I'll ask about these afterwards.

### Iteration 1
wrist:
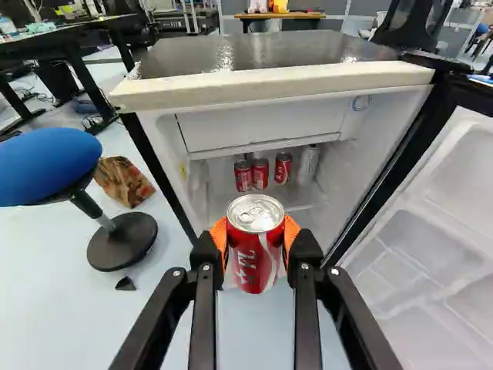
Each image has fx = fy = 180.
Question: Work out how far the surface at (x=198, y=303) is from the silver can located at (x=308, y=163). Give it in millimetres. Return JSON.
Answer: {"estimate_mm": 565}


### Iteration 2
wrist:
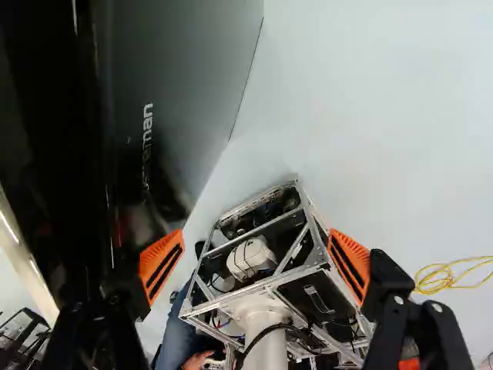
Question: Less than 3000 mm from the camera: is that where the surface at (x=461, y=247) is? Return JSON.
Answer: {"estimate": true}

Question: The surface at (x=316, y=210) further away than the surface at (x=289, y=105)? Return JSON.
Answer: {"estimate": true}

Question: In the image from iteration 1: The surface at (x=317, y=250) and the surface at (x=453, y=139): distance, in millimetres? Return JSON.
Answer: {"estimate_mm": 272}

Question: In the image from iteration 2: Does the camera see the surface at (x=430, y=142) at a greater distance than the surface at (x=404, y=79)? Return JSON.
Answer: {"estimate": true}

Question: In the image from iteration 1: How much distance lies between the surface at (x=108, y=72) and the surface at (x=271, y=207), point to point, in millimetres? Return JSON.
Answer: {"estimate_mm": 4310}

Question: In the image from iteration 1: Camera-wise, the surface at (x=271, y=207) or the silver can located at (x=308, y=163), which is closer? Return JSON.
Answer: {"estimate": "surface at (x=271, y=207)"}

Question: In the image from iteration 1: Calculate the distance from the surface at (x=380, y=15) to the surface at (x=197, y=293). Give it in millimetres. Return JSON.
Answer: {"estimate_mm": 3032}

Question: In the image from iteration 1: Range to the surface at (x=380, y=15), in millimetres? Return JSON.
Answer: {"estimate_mm": 1909}

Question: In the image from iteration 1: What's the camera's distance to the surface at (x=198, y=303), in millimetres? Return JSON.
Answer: {"estimate_mm": 103}

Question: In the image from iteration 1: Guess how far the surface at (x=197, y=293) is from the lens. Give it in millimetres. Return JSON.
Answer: {"estimate_mm": 108}

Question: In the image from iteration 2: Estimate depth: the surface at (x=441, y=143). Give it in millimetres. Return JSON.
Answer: {"estimate_mm": 800}

